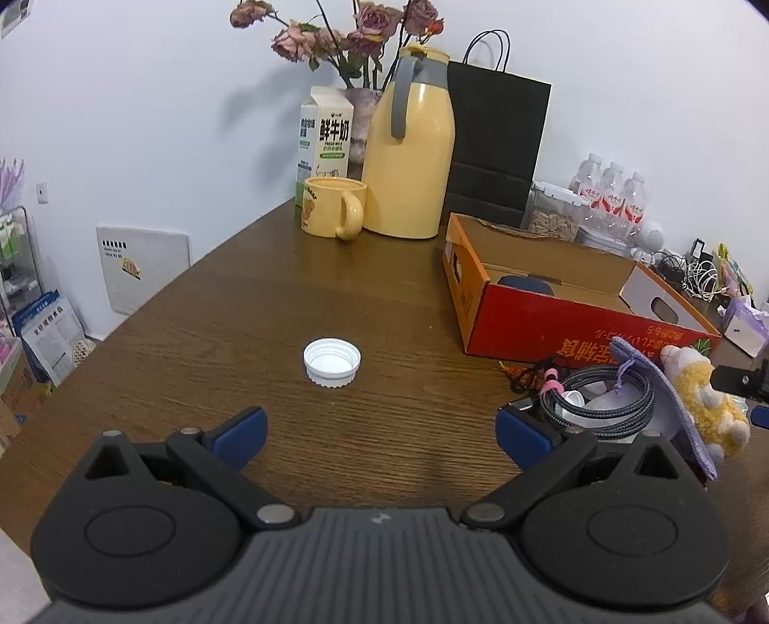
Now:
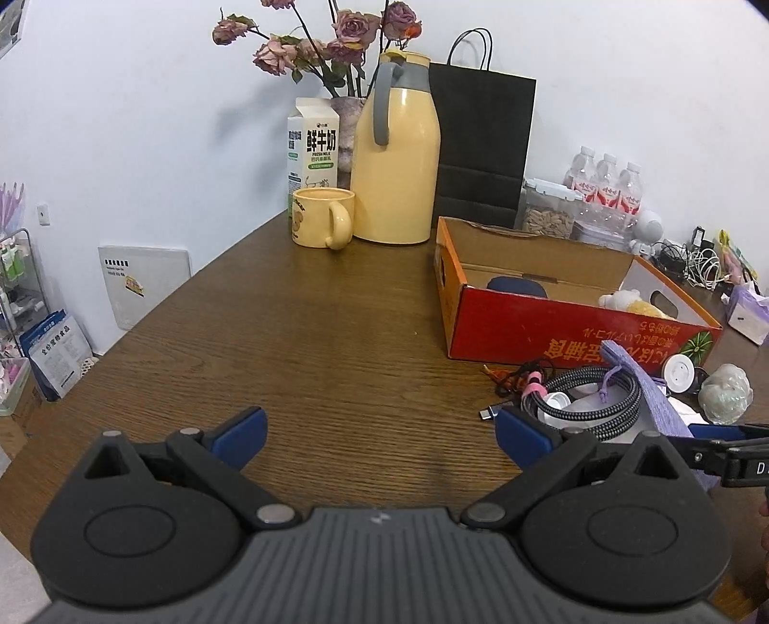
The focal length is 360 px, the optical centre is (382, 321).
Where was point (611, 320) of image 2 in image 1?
[620, 323]
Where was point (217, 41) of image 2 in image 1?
[234, 24]
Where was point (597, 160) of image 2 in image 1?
[603, 167]
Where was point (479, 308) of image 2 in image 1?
[499, 305]
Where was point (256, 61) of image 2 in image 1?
[274, 46]
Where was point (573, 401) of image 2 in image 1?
[589, 400]
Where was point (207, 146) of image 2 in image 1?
[214, 130]
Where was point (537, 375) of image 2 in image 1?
[554, 372]
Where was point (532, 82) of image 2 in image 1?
[547, 86]
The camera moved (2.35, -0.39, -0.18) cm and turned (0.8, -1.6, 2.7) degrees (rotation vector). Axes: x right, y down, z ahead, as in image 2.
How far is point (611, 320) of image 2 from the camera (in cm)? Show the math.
Same point in image 1: (620, 323)
Lens distortion: too large to triangulate
Depth ~ 27.1 cm
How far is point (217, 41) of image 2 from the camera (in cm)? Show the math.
Same point in image 1: (234, 24)
Lens distortion: too large to triangulate
Depth ~ 45.2 cm
